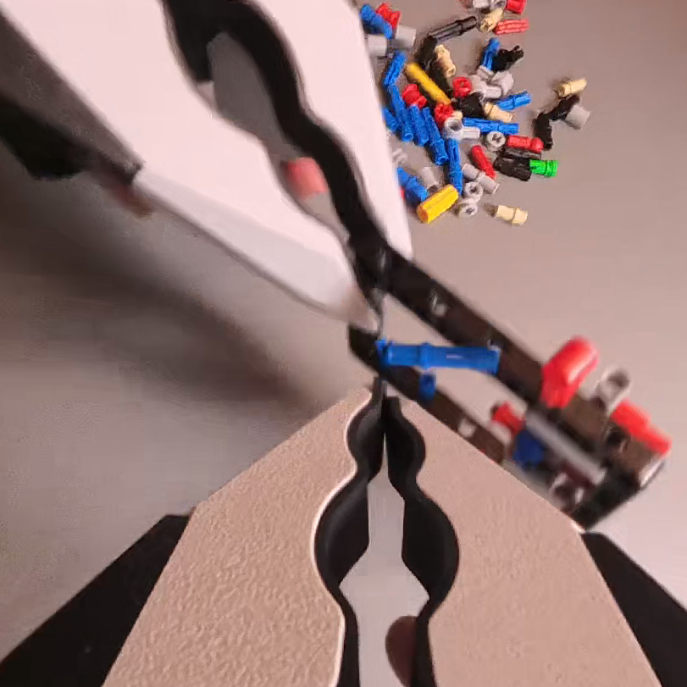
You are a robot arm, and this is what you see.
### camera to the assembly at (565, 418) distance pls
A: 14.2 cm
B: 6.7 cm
A

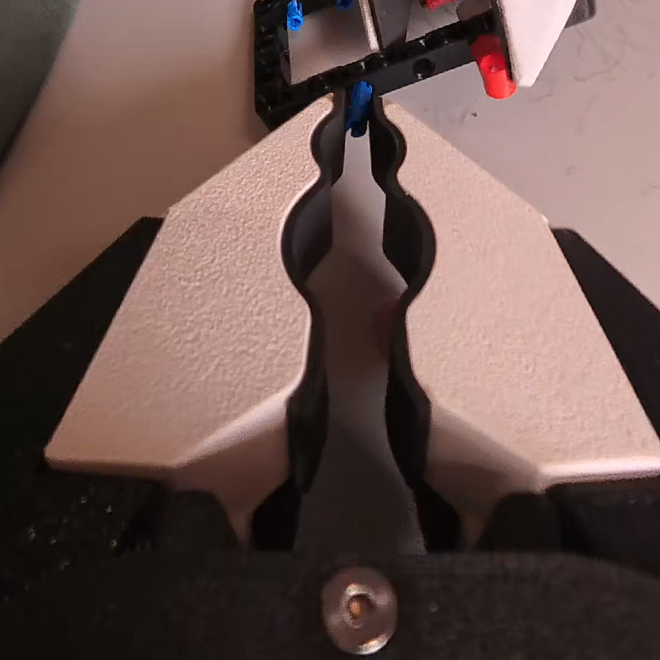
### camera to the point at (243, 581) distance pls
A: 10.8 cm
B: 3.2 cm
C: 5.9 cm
C

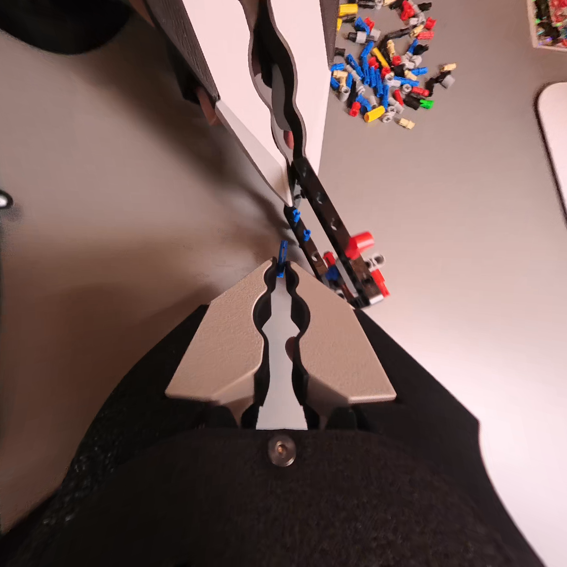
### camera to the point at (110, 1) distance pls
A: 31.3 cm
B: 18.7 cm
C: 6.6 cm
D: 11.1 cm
B

